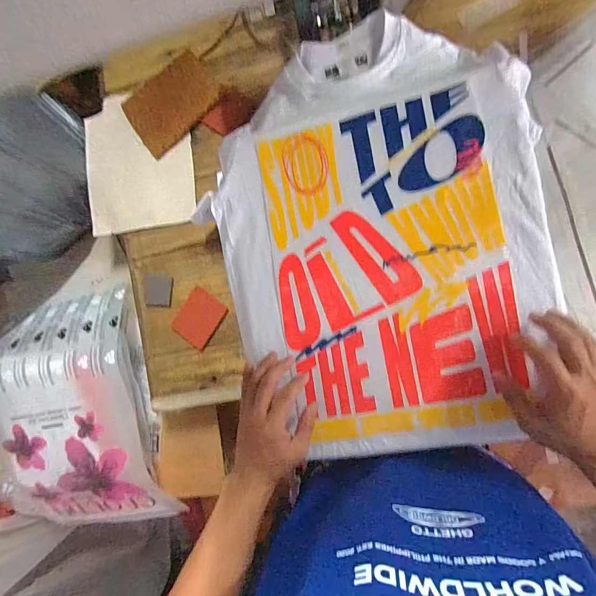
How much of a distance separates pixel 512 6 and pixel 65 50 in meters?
0.81

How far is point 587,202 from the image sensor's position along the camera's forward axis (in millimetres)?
546

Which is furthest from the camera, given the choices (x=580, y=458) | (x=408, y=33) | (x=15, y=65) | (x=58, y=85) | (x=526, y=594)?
(x=58, y=85)

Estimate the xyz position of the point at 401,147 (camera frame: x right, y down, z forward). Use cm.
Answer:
(13.3, -19.3, 47.2)

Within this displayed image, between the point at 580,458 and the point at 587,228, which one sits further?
the point at 587,228

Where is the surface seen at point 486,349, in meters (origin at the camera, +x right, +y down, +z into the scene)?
(0.230, 0.064, 0.431)

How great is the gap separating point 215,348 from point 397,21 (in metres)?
0.58

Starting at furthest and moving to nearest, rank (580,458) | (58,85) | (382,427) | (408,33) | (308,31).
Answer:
(58,85)
(308,31)
(408,33)
(382,427)
(580,458)

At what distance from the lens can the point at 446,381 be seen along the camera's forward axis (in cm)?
43.6

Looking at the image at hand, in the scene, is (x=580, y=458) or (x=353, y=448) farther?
(x=353, y=448)

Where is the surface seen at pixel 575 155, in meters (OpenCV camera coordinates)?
(0.420, -0.214, 0.556)

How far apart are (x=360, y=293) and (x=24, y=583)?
1.04 m

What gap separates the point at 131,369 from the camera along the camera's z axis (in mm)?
718

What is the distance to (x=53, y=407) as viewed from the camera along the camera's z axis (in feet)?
2.23

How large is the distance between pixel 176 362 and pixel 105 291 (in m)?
0.24

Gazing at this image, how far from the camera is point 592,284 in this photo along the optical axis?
0.54 m

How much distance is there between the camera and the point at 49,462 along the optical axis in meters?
0.70

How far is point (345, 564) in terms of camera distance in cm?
25.8

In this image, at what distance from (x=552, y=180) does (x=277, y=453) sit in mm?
569

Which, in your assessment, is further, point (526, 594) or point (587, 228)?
point (587, 228)

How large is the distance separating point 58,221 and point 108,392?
353 mm

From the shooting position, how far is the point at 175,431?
739 mm

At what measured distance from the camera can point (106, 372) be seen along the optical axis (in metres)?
0.64
